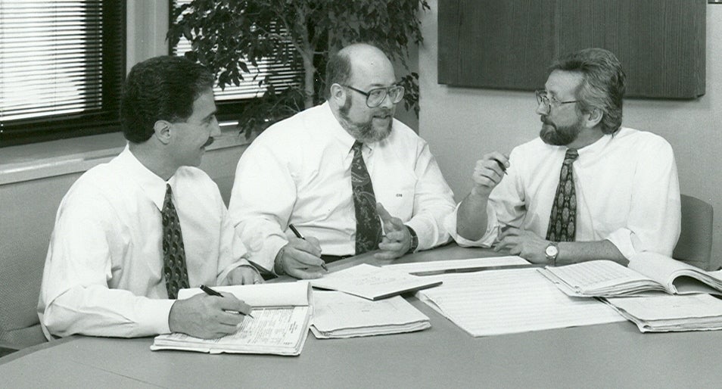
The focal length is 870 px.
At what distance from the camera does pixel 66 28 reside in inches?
152

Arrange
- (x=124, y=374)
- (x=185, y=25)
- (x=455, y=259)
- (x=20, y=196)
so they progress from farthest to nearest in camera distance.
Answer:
1. (x=185, y=25)
2. (x=20, y=196)
3. (x=455, y=259)
4. (x=124, y=374)

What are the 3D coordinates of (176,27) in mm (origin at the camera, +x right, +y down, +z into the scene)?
(-817, -739, 3865)

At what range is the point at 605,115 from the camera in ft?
9.87

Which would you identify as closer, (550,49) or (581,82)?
(581,82)

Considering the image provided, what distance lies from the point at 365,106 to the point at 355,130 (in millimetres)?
98

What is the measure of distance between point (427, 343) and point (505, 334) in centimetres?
18

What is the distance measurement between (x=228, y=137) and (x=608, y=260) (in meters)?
2.22

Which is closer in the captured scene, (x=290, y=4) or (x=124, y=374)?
(x=124, y=374)

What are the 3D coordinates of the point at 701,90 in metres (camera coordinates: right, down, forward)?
(1.28, -0.39, 3.28)

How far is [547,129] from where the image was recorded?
3.03 m

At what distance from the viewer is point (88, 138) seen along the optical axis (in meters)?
3.98

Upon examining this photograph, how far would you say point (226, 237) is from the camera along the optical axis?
2.55 meters

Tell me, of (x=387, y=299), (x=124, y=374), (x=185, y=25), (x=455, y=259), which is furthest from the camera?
(x=185, y=25)

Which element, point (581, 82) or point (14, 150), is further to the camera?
point (14, 150)

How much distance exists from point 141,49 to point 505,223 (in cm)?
204

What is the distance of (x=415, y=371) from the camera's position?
5.46 feet

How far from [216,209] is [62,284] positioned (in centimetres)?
66

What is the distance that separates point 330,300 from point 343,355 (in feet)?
1.20

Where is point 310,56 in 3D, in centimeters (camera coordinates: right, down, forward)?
(-24, -66, 418)

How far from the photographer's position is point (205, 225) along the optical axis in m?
2.47

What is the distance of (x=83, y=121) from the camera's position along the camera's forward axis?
4008mm

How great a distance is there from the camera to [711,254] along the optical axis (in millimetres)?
3383
